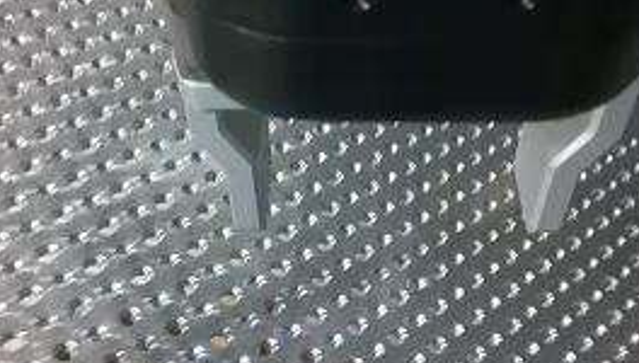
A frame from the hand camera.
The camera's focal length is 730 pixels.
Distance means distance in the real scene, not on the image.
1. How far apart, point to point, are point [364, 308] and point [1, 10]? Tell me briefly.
About 0.24 metres apart.
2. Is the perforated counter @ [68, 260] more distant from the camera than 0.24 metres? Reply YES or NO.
YES
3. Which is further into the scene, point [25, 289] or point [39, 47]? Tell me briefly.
Point [39, 47], by depth.
